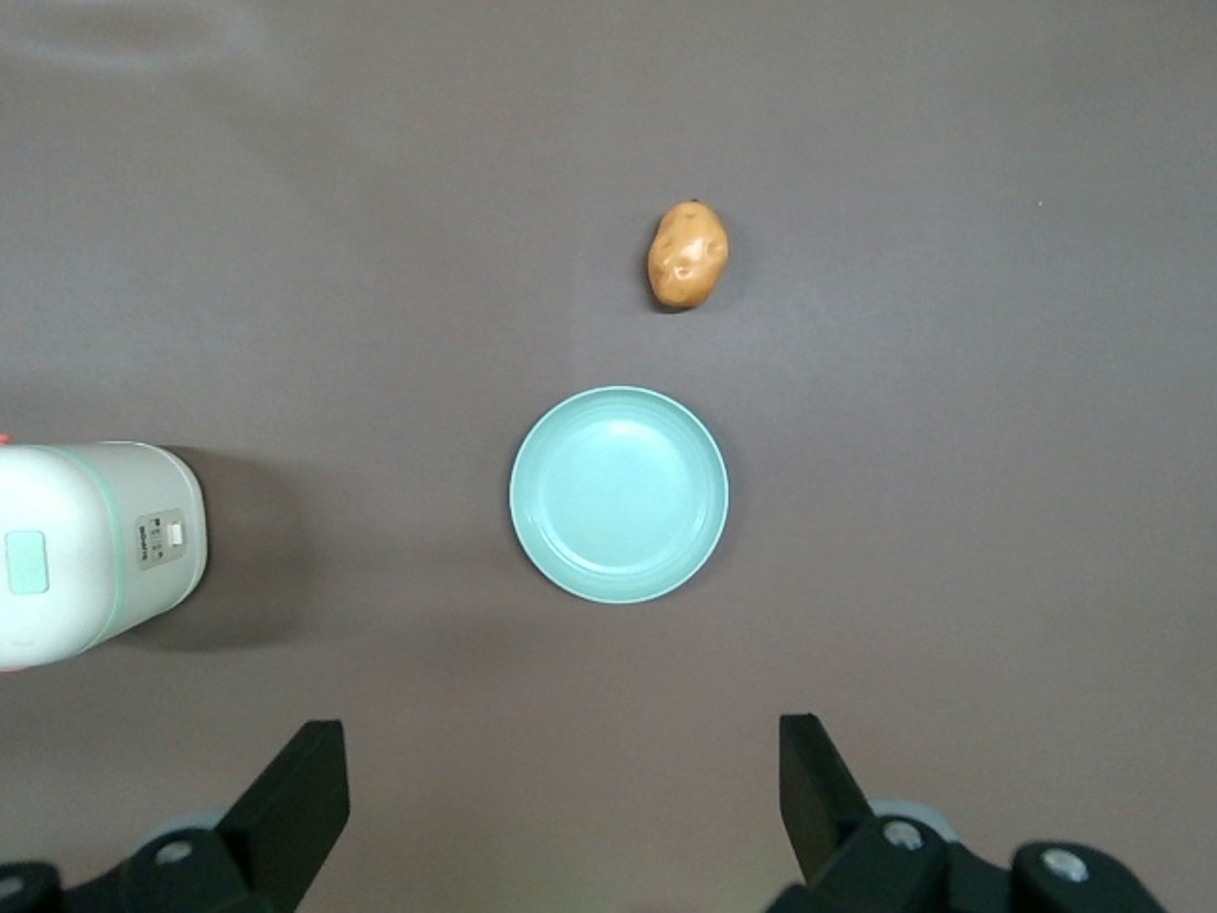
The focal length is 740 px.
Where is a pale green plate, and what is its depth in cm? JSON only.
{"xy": [618, 476], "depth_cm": 68.1}
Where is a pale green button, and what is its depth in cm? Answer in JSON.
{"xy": [23, 543], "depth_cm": 50.6}
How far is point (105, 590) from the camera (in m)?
0.532
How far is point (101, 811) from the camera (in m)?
0.705
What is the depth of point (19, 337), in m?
0.678
